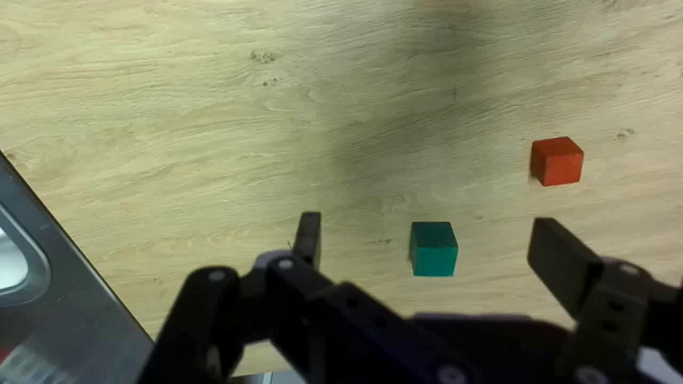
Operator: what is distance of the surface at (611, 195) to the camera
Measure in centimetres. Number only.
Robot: 49.2
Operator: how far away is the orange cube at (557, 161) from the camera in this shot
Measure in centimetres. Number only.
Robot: 41.2
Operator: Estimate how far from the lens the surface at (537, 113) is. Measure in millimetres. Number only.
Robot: 429
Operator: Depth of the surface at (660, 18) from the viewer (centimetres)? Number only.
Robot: 37.6
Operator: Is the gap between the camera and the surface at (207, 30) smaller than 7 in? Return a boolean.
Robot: false
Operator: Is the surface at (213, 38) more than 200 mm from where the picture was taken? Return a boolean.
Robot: true
